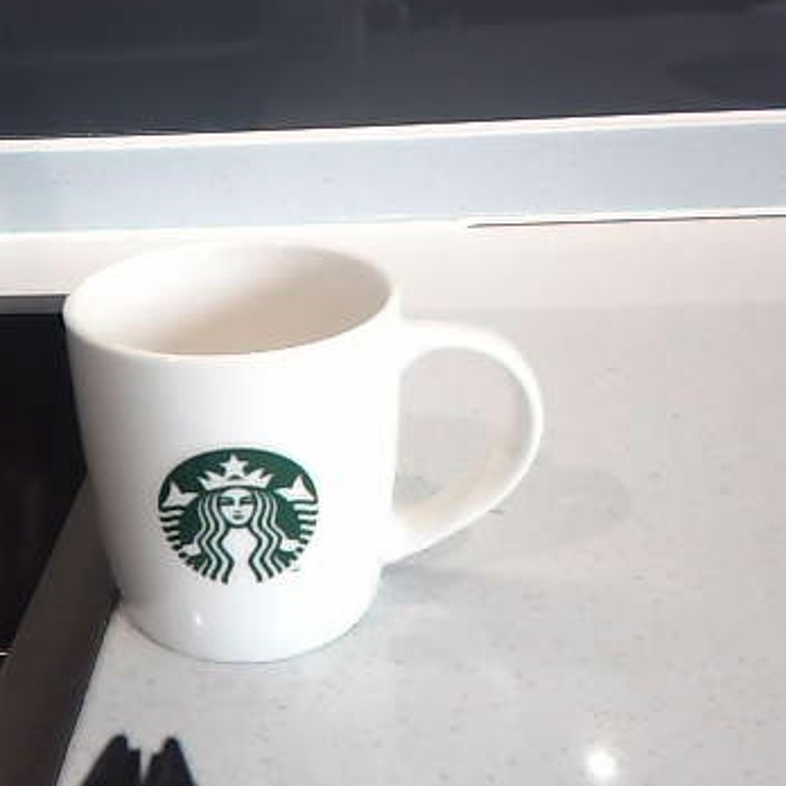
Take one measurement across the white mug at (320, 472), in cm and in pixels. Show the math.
True span ≈ 10.4 cm
Edge pixels: (283, 243), (347, 630)
Span in pixels = √((347 - 283)² + (630 - 243)²) = 392 px
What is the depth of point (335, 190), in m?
0.585
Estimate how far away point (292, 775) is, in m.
0.236
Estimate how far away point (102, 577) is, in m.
0.302
